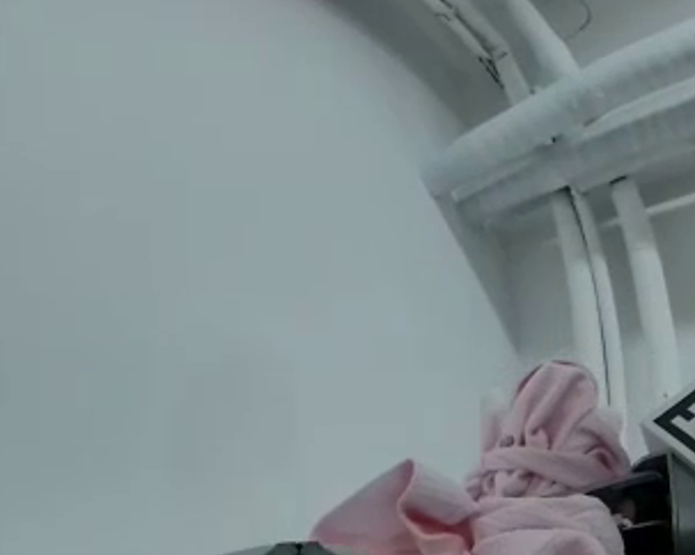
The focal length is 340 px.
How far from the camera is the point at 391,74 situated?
3.927 feet

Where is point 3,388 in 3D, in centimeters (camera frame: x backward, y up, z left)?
(-27.4, -10.4, 40.0)

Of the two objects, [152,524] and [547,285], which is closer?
[152,524]

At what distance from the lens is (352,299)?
0.70 metres

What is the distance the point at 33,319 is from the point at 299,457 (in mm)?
439

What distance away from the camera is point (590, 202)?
1046mm

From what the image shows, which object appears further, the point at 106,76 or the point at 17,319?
the point at 106,76

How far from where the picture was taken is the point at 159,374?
40.8 cm

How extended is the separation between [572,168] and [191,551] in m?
1.24

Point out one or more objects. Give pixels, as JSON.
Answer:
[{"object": "garment", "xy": [537, 498]}]

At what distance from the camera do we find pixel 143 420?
371mm

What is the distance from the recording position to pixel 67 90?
1.499 ft

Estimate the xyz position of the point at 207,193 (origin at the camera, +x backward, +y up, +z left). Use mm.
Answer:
(-561, 147, 227)

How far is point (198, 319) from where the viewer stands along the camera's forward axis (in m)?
0.47

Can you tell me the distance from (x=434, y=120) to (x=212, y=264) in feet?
3.57

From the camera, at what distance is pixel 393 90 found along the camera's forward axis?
1.16 meters

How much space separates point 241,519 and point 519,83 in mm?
1561
